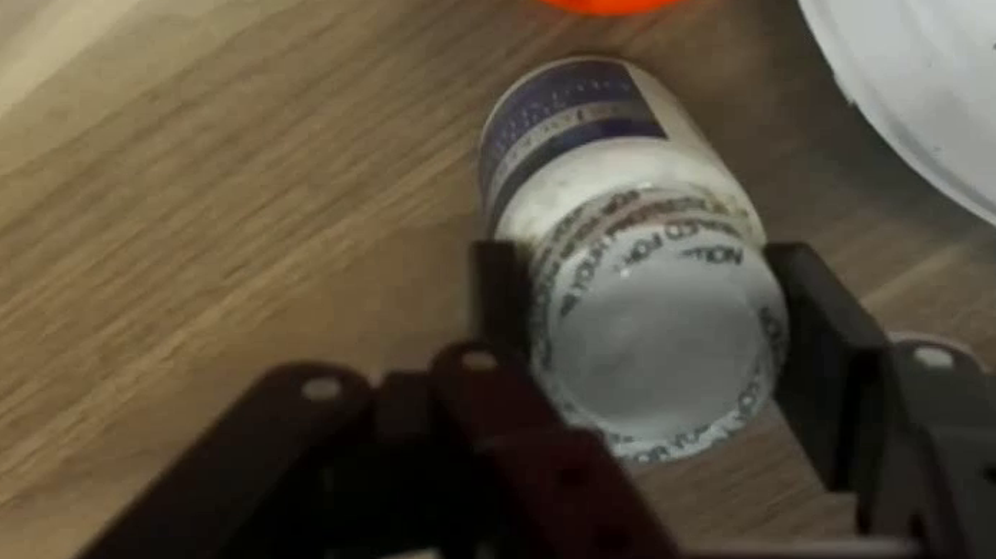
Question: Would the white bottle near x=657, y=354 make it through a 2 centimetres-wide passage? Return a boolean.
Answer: False

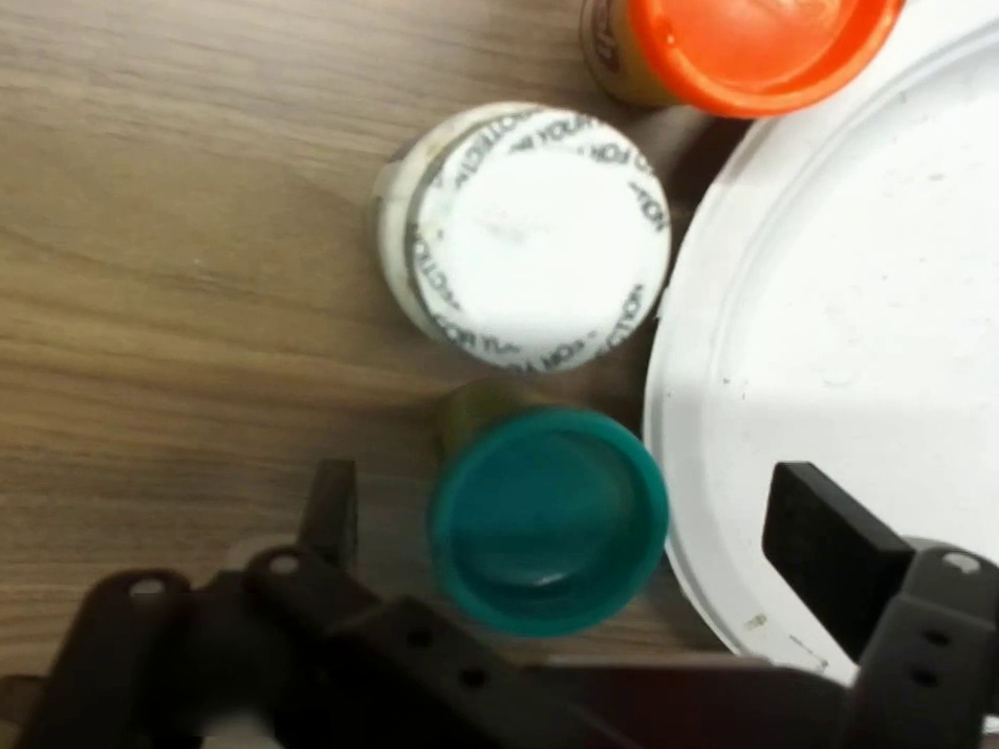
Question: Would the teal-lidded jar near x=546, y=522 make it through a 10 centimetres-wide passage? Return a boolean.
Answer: True

